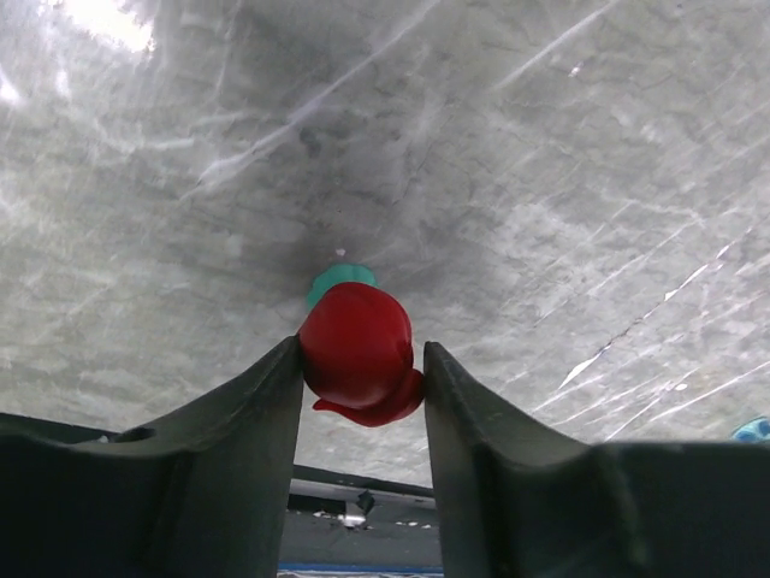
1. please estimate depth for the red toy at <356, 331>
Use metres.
Approximately 0.130 metres.
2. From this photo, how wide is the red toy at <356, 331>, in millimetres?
Best guess: 31 millimetres.
